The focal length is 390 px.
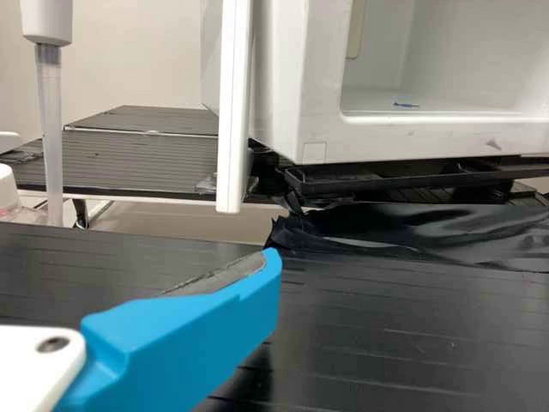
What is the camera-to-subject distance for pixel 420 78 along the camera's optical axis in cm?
55.8

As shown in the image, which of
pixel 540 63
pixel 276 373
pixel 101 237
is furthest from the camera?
pixel 540 63

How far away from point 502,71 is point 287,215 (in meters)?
0.315

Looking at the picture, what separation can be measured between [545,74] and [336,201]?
0.271 m

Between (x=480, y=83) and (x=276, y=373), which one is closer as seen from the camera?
(x=276, y=373)

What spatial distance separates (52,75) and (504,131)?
39.1 cm

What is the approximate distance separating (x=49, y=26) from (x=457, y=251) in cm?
35.2

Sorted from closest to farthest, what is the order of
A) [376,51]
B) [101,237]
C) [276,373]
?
[276,373]
[101,237]
[376,51]

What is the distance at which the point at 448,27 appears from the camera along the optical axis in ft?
1.671

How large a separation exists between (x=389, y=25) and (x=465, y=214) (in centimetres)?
32.7

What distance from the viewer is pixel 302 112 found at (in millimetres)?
288

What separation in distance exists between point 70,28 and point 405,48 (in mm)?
463

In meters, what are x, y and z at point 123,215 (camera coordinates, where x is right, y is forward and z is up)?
(-0.154, 0.398, -0.011)

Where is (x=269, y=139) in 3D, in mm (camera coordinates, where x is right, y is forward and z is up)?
(-4, 331, 56)

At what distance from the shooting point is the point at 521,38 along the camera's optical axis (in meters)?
0.426

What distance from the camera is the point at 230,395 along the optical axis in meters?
0.162

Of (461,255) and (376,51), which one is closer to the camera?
(461,255)

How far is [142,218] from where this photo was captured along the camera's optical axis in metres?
0.395

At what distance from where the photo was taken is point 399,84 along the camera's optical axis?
59.7cm

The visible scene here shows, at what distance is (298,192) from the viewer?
319mm

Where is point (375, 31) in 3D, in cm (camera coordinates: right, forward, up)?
(14.6, 56.1, 25.1)

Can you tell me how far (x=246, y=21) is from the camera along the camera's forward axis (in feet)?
0.905

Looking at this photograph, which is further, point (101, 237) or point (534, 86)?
point (534, 86)
